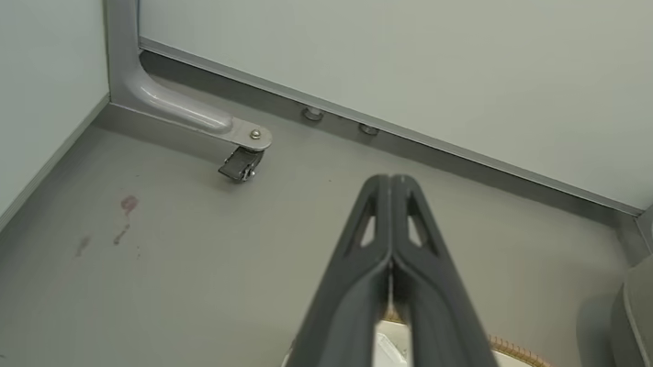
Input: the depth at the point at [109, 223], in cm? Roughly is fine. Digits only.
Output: 58
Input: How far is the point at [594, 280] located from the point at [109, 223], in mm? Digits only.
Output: 765
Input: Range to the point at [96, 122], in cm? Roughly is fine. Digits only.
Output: 67
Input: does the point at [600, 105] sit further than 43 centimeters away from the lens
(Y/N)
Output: Y
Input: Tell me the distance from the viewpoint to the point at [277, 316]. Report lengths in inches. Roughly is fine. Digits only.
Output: 22
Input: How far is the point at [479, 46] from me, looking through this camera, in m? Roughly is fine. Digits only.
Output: 0.61
